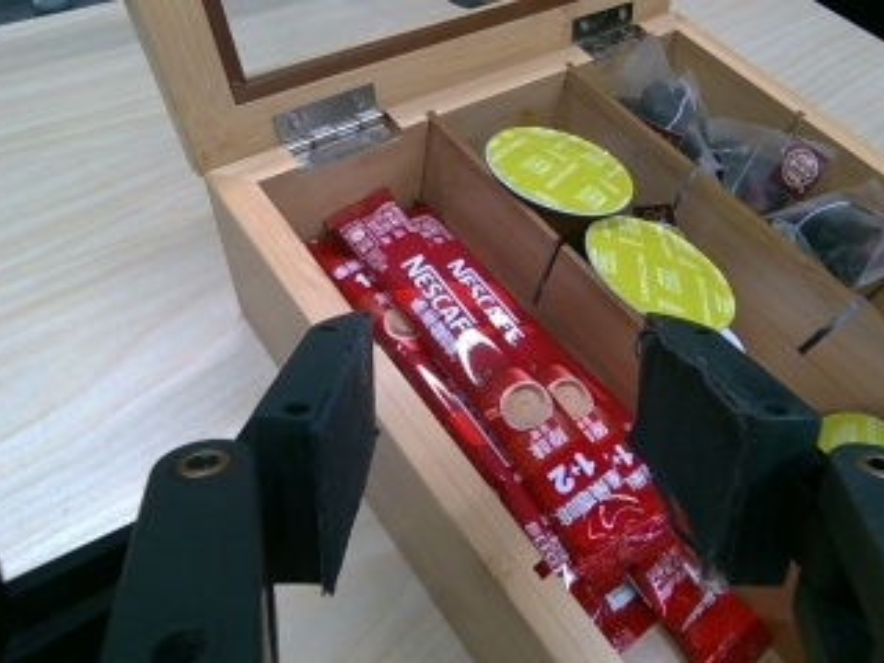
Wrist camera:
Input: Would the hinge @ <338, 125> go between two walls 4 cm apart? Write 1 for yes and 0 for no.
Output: 1
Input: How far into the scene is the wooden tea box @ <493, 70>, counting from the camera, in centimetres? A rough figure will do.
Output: Maybe 23 cm.
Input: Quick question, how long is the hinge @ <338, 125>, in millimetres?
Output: Around 36 mm long.
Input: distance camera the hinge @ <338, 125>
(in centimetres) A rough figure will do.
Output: Close to 20 cm.
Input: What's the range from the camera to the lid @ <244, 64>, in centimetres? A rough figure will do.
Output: About 18 cm from the camera.
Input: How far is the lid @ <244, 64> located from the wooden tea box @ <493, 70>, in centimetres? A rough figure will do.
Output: Estimated: 10 cm.
